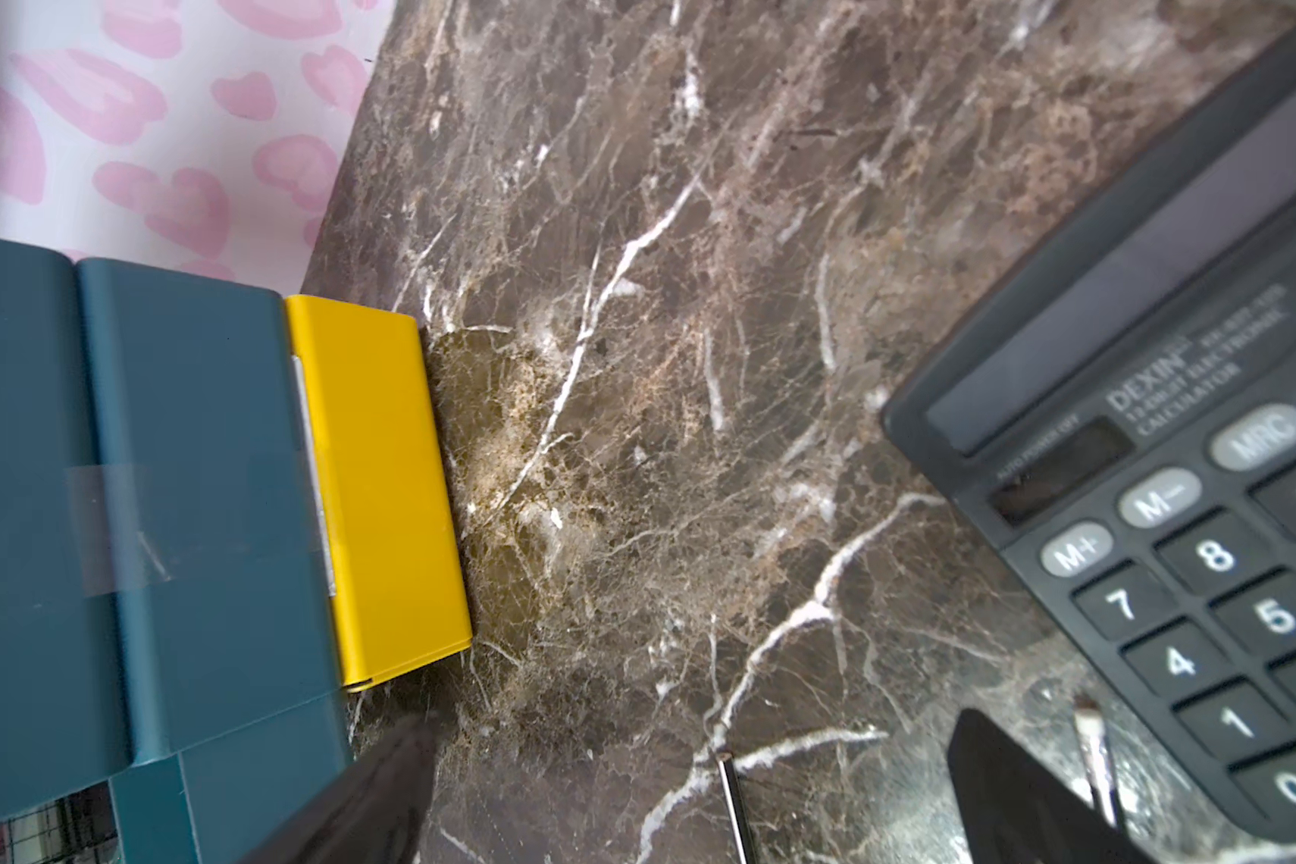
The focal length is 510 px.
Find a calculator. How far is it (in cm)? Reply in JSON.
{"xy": [1159, 411], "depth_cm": 12.6}
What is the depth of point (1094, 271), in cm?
12.3
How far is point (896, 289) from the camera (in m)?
0.182
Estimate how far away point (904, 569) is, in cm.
18.4
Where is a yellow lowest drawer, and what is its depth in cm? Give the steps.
Pixel: (401, 614)
Endpoints: (353, 305), (409, 670)
Size in pixels = √((409 − 353)² + (670 − 305)²) = 369 px
Real size ≈ 20.2 cm
Distance = focal length × real size / size in pixels = 510 × 20.2 / 369 = 27.9 cm
